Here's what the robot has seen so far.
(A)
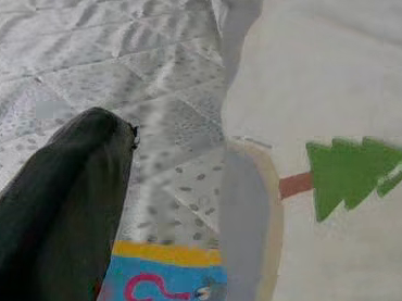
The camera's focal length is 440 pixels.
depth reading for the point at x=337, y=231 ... 6.6 inches
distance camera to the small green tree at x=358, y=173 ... 7.0 inches
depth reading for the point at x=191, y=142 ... 16.1 inches
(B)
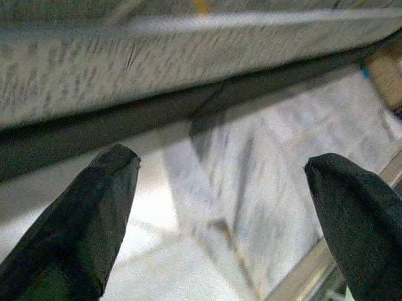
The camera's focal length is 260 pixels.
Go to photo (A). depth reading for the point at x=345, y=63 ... 8.9 inches
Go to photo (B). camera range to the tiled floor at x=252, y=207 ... 28.8 inches
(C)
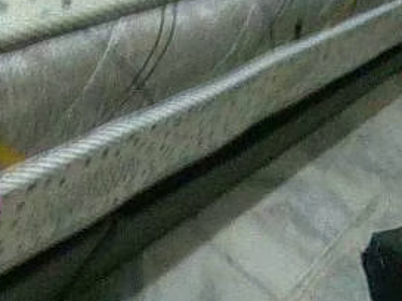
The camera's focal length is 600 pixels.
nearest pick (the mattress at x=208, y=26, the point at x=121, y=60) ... the point at x=121, y=60
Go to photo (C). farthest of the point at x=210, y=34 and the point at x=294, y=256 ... the point at x=294, y=256
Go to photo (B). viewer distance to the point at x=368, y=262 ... 2.6 inches
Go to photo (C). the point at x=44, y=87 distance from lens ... 11.3 inches
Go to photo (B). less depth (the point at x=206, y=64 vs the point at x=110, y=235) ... the point at x=110, y=235
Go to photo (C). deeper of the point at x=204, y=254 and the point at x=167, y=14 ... the point at x=204, y=254
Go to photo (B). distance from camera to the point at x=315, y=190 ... 3.8 inches
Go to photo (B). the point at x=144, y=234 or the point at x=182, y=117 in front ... the point at x=144, y=234
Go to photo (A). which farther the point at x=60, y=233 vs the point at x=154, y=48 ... the point at x=154, y=48
